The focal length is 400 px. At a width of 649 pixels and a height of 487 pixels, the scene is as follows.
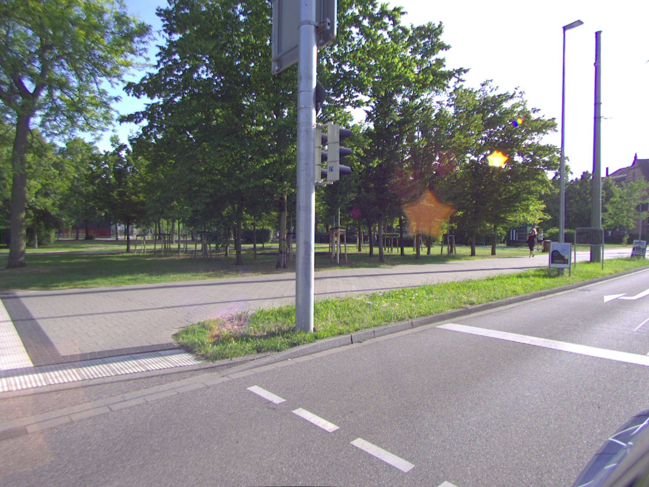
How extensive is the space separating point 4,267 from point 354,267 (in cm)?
1167

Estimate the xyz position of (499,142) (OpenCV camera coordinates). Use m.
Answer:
(10.50, -5.87, 24.99)

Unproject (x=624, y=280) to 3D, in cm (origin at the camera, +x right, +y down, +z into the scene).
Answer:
(1025, 121, 1455)

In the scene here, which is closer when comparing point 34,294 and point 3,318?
point 3,318

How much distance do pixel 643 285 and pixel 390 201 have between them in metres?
8.96

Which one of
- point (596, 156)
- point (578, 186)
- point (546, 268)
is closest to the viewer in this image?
point (546, 268)

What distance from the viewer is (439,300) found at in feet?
28.3

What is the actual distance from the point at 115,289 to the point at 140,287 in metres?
0.54

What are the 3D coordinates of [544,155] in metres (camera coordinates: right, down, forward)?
(14.37, -5.55, 27.38)

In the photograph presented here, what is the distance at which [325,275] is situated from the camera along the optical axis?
1194cm

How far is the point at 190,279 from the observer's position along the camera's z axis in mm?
10502

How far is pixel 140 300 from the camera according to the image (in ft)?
25.2

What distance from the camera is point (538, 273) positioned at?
47.0ft

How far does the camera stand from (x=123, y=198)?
977 inches

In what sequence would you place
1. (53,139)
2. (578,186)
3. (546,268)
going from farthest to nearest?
(578,186) → (53,139) → (546,268)

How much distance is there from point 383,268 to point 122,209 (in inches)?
713

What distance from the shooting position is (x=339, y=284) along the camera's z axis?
34.3ft

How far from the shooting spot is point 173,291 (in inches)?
345

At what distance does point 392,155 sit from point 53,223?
32.5 m

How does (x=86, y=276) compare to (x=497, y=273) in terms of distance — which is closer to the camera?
(x=86, y=276)

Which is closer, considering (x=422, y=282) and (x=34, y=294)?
(x=34, y=294)

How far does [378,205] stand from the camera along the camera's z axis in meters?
17.5

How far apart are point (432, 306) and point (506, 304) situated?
219cm
